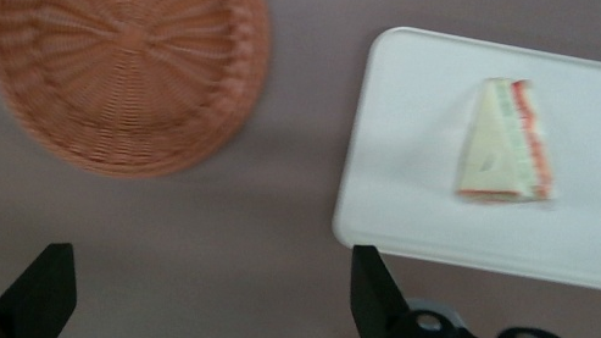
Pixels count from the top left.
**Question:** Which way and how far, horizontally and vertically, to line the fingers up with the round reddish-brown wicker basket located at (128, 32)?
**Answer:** left: 12.3 cm, up: 6.6 cm

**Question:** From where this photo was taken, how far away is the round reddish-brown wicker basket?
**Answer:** 52.5 cm

